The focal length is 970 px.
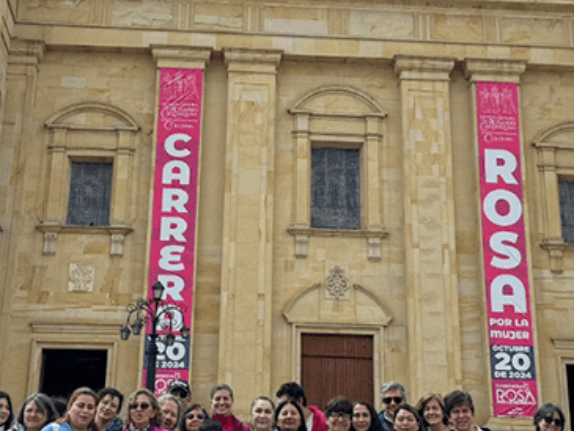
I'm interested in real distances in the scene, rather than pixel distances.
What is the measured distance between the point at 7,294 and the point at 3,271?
515 mm

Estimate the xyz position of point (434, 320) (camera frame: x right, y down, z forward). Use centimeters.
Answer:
(311, 220, 2054)

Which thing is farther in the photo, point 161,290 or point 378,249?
point 378,249

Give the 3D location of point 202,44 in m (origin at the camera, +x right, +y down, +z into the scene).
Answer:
(-1.92, -3.86, 21.94)

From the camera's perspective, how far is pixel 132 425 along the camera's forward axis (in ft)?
22.1

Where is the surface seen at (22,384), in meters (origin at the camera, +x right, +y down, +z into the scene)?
(-5.47, 3.50, 20.14)

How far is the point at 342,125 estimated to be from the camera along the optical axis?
22.2m

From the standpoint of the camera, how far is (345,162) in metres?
22.3

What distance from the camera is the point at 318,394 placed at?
2038cm

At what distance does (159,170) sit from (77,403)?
584 inches

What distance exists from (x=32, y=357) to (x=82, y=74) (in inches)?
256

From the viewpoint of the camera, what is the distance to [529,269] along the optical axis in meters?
21.0

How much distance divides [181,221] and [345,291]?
3.81m

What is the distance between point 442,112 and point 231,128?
4769 millimetres

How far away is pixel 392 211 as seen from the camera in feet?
71.1

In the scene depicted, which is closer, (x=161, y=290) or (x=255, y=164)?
(x=161, y=290)

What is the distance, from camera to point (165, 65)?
21826 mm

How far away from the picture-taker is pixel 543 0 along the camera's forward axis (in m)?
22.8

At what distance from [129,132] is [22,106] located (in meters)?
2.44

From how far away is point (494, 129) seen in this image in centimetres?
2195
